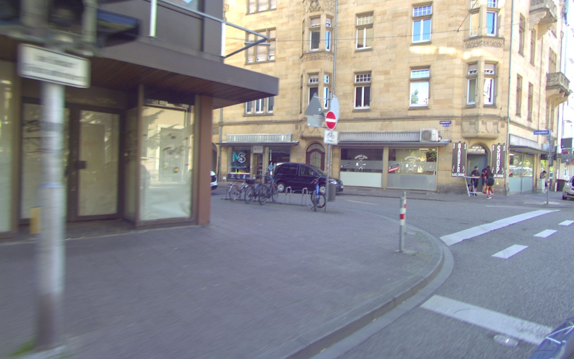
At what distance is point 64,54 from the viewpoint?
2.56 metres

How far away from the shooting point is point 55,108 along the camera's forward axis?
6.41 m

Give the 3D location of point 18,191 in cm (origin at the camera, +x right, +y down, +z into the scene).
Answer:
(-489, 21, 613)

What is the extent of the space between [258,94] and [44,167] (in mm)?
4386

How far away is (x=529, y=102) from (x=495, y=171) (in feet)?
22.2

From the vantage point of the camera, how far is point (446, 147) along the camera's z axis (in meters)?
20.4

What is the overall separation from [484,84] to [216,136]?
62.8 ft

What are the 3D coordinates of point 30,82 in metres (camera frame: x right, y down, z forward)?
(-4.68, -1.71, 6.09)

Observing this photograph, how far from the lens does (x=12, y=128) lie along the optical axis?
5.24 m

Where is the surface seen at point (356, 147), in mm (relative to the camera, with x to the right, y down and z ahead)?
(5643, -2483, 27303)

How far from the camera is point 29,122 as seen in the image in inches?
244

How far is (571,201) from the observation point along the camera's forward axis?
1730 cm

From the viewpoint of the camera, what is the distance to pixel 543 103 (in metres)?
25.6

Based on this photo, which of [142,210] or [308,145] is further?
[308,145]

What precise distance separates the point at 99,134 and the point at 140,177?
1.37 metres

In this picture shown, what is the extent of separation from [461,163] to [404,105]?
4802 millimetres

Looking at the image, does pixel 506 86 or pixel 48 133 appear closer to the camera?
pixel 48 133

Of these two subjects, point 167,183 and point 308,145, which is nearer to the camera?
point 167,183

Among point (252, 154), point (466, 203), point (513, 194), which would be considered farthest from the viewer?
point (252, 154)

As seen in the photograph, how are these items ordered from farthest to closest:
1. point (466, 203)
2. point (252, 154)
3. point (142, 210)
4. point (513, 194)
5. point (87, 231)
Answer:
point (252, 154) > point (513, 194) > point (466, 203) > point (142, 210) > point (87, 231)

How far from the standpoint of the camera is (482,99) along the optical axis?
19469 millimetres

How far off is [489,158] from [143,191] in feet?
68.7

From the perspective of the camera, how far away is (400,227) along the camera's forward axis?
867cm
